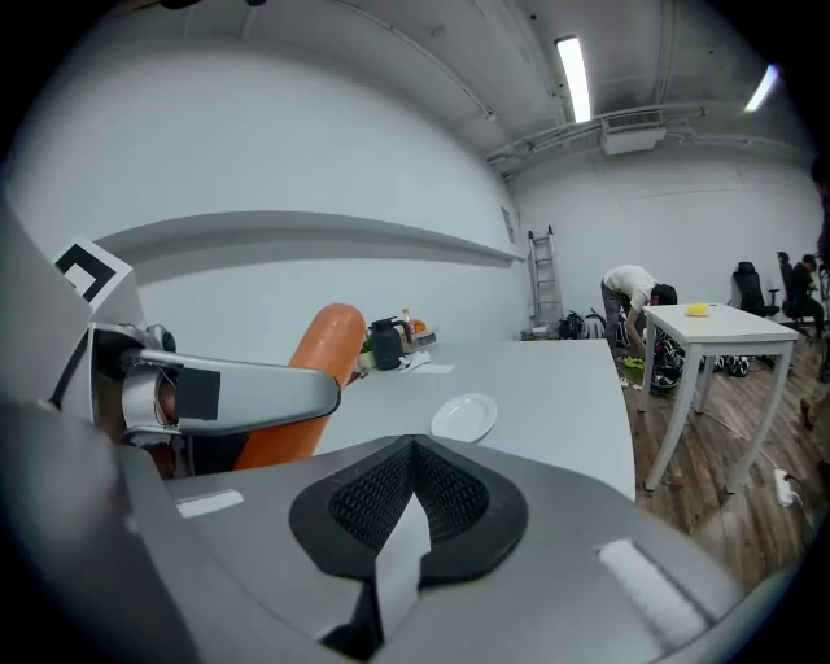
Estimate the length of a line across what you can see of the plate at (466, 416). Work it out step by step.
Physical size ≈ 12.7 cm
Edge pixels: (433, 417), (496, 417)
Apparent size = 496 - 433 = 63 px
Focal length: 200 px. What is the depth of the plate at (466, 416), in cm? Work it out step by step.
Depth = focal length · physical size / apparent size = 200 · 12.7 / 63 = 40.3 cm
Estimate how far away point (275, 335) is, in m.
0.716
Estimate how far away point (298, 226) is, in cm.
75.3
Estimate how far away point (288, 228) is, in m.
0.742
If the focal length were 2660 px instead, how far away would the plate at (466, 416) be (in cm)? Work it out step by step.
Depth = focal length · physical size / apparent size = 2660 · 12.7 / 63 = 536.2 cm
